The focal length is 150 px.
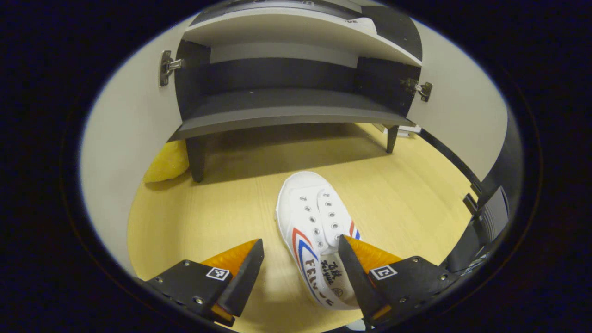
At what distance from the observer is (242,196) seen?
9.13 inches

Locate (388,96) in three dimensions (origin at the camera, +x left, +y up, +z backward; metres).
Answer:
(-0.267, 0.232, -0.317)

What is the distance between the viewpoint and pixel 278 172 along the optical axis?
28.0 cm

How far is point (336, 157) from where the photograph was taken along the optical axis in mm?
328

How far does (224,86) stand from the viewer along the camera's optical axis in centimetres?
31.9

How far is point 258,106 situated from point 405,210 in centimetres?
35.4

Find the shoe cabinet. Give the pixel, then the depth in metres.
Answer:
(286, 113), 0.196 metres

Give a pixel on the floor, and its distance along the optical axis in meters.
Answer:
(221, 203), 0.217 meters

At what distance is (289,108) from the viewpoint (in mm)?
212

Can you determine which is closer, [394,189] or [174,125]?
[174,125]

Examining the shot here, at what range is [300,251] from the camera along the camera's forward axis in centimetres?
13.3

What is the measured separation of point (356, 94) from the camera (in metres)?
0.407

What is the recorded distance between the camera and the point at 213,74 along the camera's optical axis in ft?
0.906

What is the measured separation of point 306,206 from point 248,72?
403 mm

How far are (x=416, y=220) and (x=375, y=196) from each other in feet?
0.388

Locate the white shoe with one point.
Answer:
(317, 236)

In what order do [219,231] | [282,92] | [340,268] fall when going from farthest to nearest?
1. [282,92]
2. [219,231]
3. [340,268]

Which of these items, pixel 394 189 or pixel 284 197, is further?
pixel 394 189

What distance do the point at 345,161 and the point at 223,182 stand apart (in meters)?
0.262

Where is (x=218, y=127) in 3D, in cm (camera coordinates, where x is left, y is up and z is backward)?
(10.1, 5.9, -16.8)
